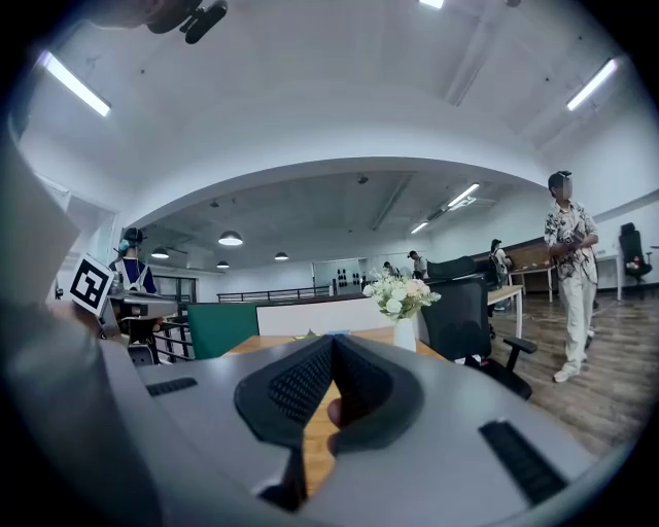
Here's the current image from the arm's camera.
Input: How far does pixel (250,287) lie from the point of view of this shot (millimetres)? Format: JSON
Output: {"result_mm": 5291}
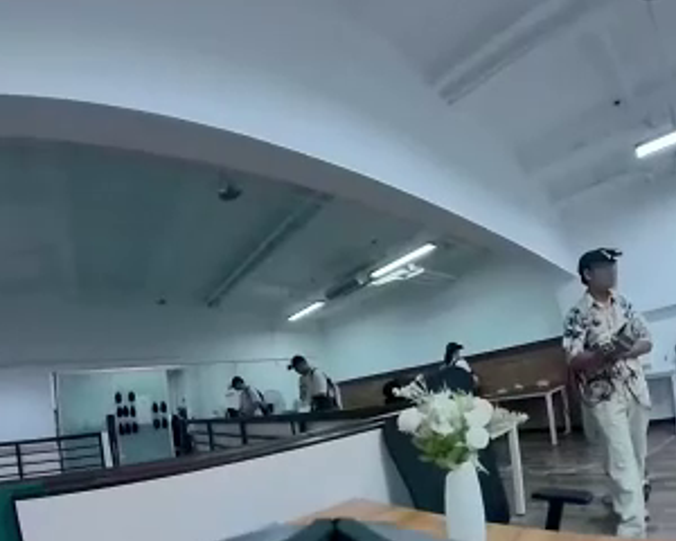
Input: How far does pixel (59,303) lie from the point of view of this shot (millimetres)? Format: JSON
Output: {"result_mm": 4443}
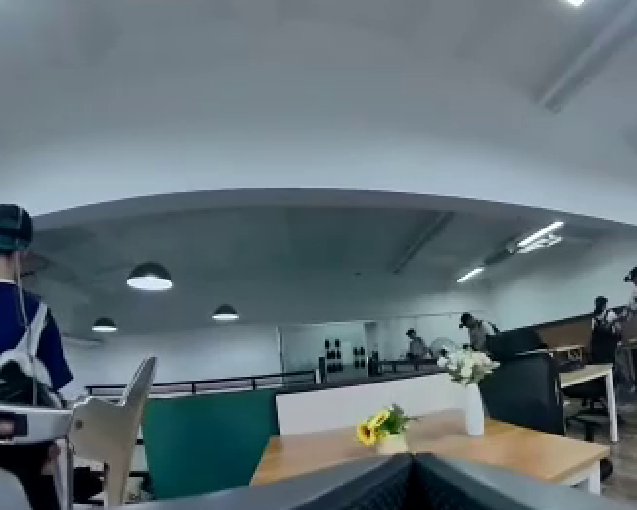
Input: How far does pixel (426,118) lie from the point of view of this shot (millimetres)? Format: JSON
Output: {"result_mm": 2150}
